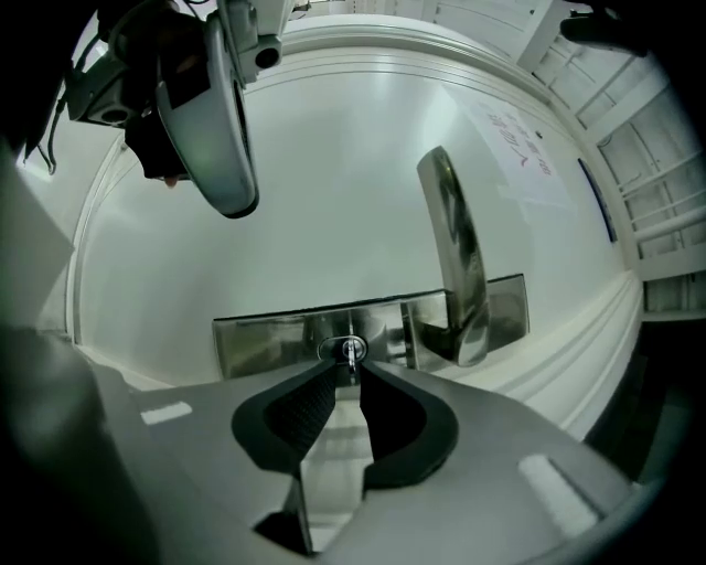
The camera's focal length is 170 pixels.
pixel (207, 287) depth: 14.4 cm.
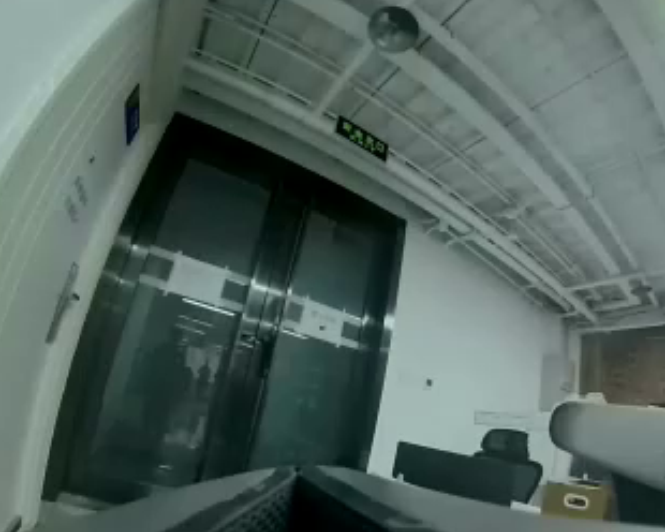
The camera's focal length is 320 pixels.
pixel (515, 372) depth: 297.9 cm.
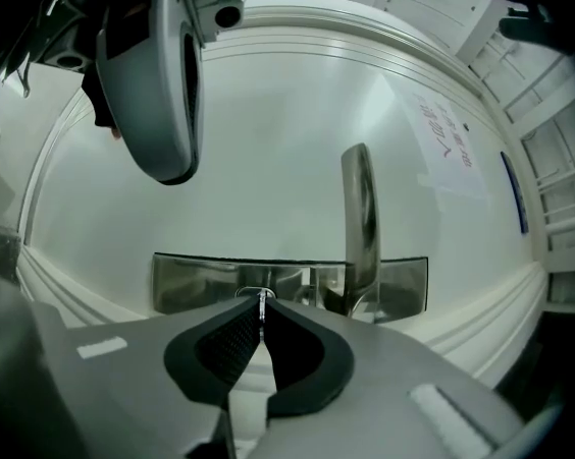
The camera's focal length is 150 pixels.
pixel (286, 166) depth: 17.1 cm.
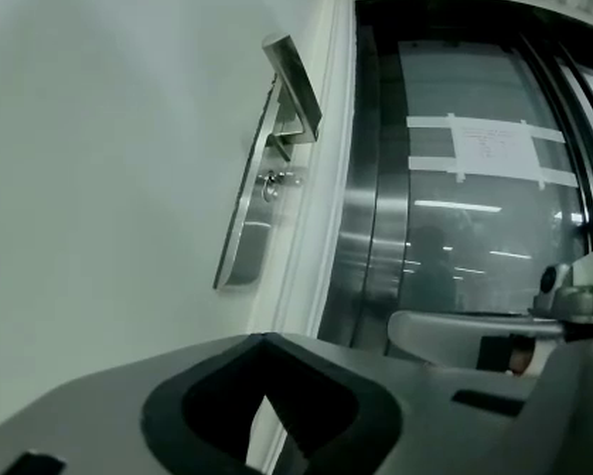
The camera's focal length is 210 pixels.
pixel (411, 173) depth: 65.3 cm.
